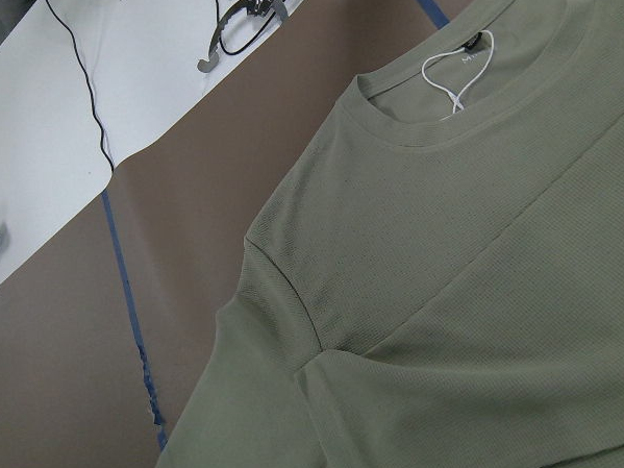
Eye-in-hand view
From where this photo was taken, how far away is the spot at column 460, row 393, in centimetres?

31.1 cm

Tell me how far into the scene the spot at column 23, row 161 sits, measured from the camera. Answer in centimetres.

90.7 cm

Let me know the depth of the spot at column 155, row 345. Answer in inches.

18.6 in

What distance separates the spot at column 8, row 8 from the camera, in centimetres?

111.3 cm

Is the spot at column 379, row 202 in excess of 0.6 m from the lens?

No

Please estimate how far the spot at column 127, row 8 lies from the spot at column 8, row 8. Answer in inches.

19.8 in

